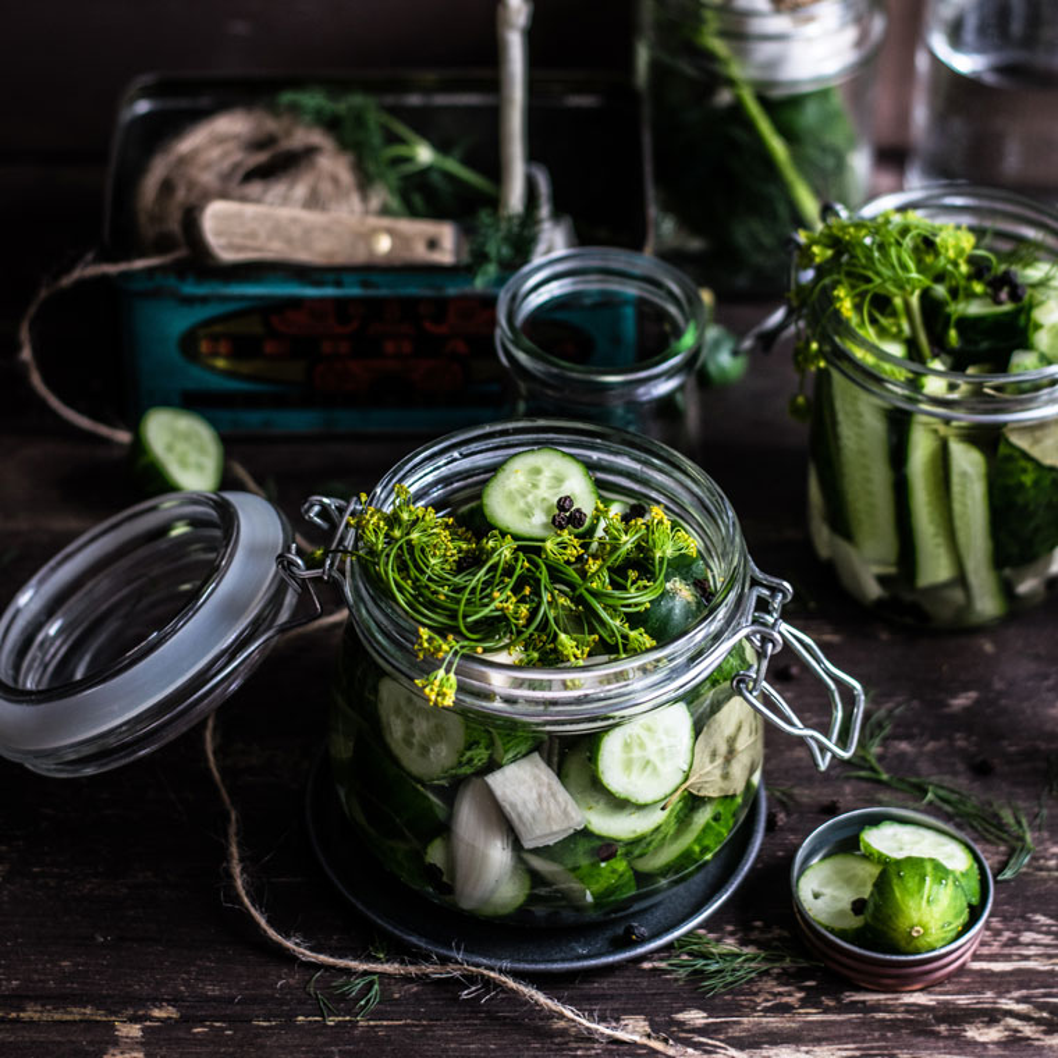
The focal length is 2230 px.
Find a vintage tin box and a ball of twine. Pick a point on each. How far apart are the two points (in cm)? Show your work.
Vintage tin box: pixel (357, 308), depth ≈ 74.0 cm
Ball of twine: pixel (242, 171), depth ≈ 78.9 cm
Gap in the image plane ≈ 6.9 cm
Depth gap = 78.9 − 74.0 = 4.9 cm
Straight-line distance = √(gap in the image plane² + depth gap²) = √(6.9² + 4.9²) = 8.5 cm
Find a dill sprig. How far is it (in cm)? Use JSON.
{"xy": [517, 583], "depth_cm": 57.3}
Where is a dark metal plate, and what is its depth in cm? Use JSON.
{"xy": [507, 937], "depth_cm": 60.9}
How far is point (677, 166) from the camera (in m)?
0.83
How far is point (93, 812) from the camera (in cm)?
65.0
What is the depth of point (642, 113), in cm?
81.0
